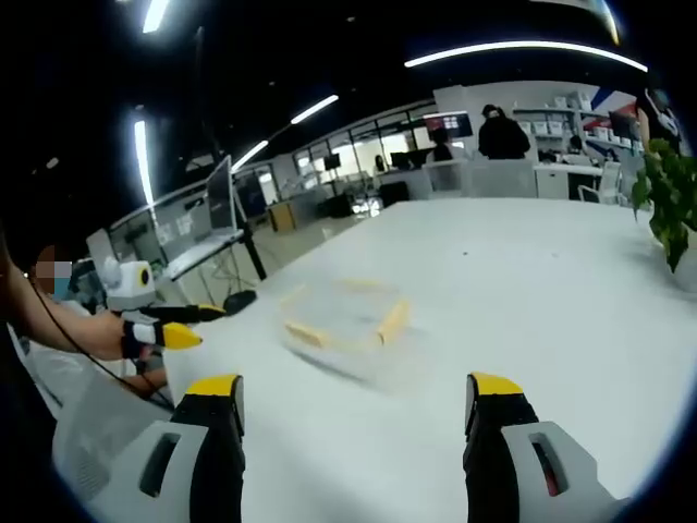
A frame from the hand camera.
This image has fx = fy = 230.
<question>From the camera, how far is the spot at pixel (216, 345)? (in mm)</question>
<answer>~390 mm.</answer>
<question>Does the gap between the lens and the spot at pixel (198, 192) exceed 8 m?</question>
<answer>No.</answer>
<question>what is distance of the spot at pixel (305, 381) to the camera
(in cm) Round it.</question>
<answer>~27 cm.</answer>
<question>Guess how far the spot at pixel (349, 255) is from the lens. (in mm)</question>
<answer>~640 mm.</answer>
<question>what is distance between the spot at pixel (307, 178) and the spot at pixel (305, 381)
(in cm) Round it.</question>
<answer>~530 cm.</answer>
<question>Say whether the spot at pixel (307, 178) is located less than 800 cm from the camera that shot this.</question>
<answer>Yes.</answer>
